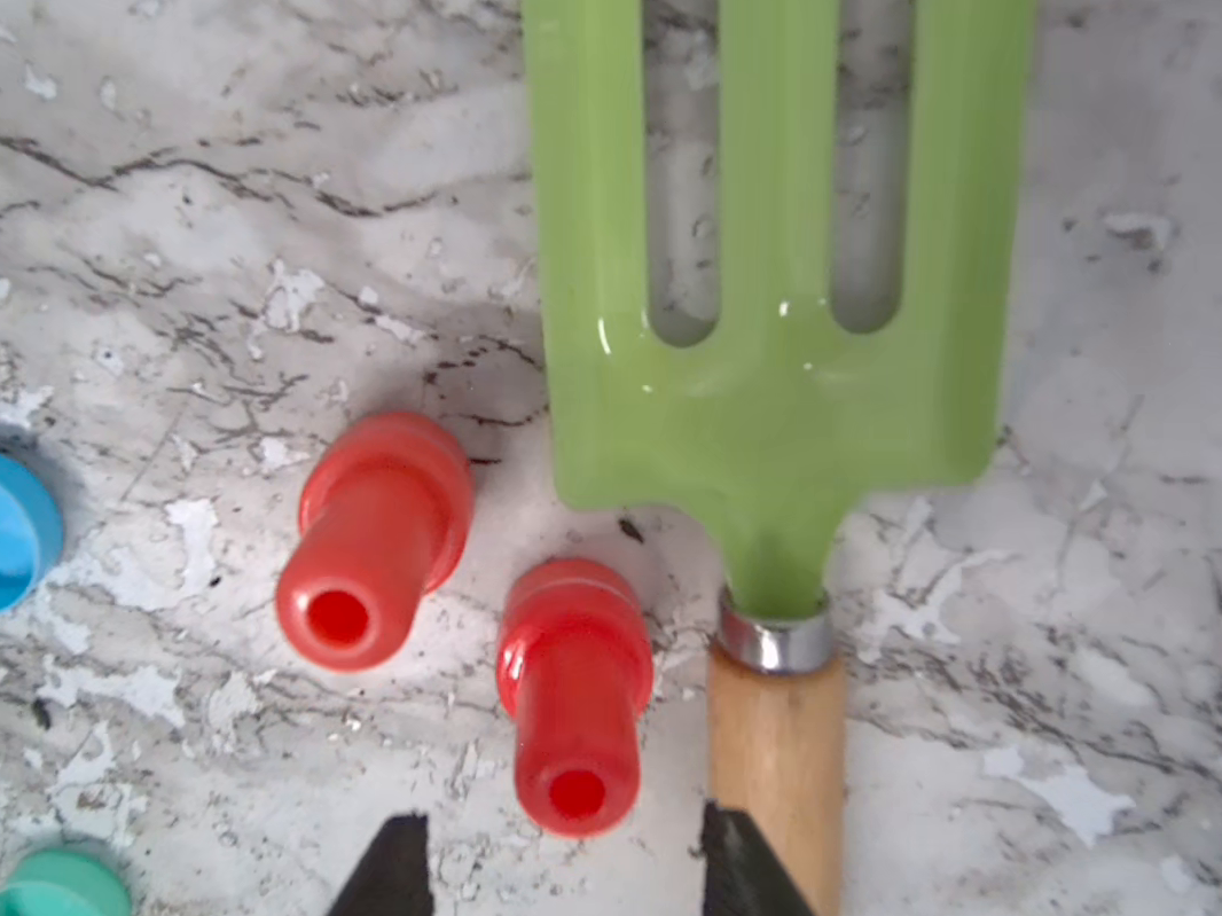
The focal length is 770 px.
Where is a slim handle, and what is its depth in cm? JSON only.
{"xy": [773, 720], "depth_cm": 12.1}
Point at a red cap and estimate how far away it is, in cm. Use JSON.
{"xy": [574, 663], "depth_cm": 11.5}
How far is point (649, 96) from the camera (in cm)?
11.3
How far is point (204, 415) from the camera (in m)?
0.13
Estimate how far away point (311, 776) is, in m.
0.15
